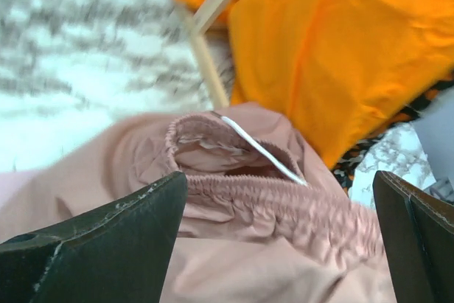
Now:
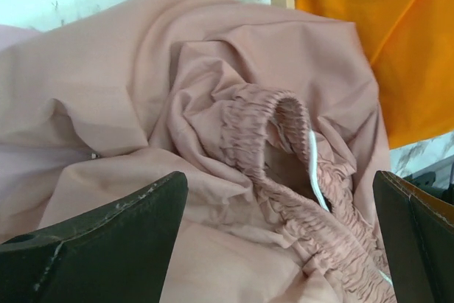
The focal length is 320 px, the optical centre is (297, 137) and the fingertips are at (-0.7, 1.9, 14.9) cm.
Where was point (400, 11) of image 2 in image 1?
[290, 87]
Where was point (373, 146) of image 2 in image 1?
[308, 168]
